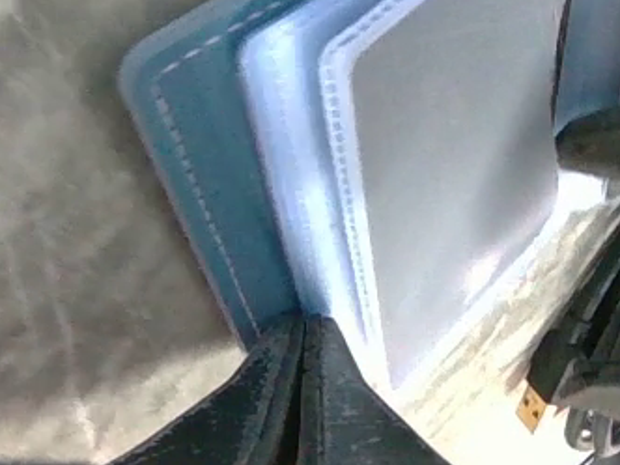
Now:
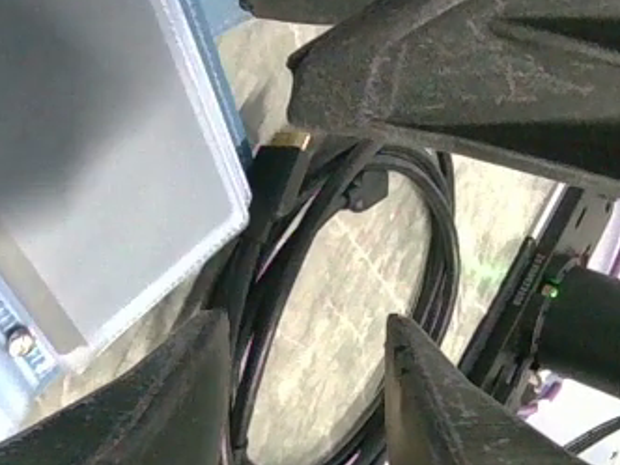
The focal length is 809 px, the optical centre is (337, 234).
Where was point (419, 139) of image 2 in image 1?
moved
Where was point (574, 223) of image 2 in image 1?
out of view
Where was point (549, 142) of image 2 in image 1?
moved
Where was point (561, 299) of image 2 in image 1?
out of view
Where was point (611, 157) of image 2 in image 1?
moved
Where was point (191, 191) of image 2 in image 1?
out of view
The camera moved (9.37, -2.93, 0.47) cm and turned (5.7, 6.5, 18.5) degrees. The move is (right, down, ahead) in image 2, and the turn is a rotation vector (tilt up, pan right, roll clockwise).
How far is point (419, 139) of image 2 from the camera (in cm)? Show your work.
Match in image 1: it moved, so can't triangulate
Depth: about 14.2 cm
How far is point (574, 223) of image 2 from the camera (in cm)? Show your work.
Match in image 1: out of view, so can't triangulate
Depth: about 46.5 cm
